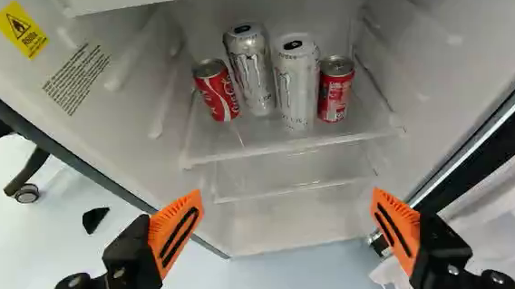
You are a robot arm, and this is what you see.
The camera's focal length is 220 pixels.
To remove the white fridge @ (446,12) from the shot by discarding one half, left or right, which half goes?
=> right
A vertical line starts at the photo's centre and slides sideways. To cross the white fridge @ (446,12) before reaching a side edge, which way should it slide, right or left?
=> right
